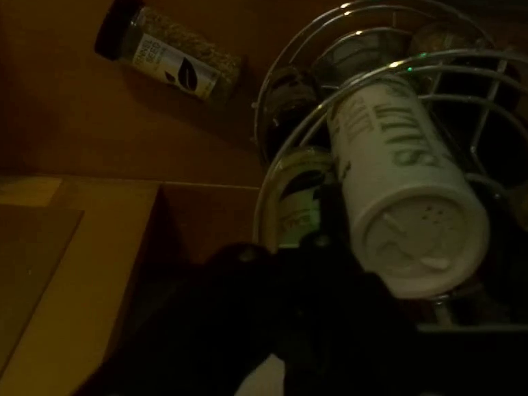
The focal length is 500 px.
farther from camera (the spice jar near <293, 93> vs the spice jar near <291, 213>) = spice jar near <293, 93>
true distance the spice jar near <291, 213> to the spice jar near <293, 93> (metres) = 0.114
